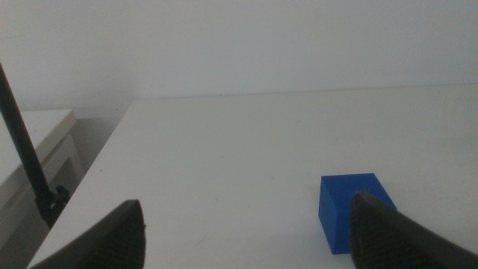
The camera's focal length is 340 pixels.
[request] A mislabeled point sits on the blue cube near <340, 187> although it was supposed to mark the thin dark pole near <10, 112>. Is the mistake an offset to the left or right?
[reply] Right
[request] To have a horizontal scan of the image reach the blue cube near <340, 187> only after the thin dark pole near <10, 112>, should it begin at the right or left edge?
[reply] Left
